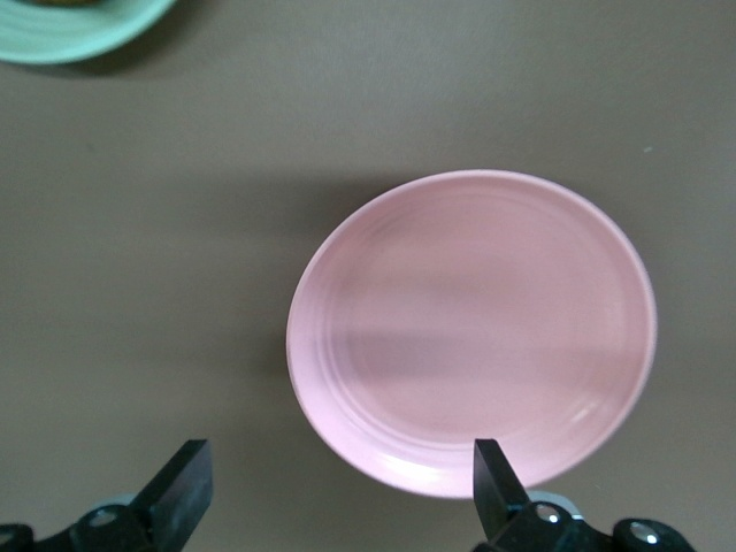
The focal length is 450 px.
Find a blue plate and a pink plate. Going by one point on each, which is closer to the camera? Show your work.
Blue plate: at (39, 35), depth ≈ 20.8 cm
Pink plate: at (476, 305), depth ≈ 25.7 cm
Depths: 20.8 < 25.7
Closer: blue plate
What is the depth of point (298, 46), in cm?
21.7
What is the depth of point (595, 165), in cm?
23.1
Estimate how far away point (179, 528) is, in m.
0.126
